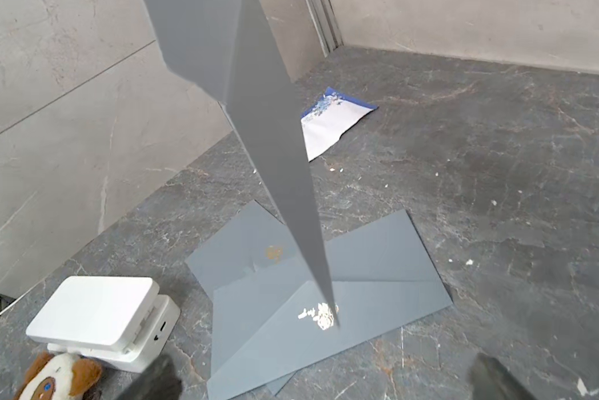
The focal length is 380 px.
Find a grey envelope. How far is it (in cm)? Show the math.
Position in the image: (272, 339)
Endpoints: (212, 348), (427, 253)
Size in pixels = √((427 - 212)² + (348 - 253)²) = 235 px
Actual size ≈ 21.7 cm
Distance = focal length × actual size / size in pixels = 380 × 21.7 / 235 = 35.1 cm
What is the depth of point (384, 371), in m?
0.297
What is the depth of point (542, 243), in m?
0.329
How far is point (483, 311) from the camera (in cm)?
30.4
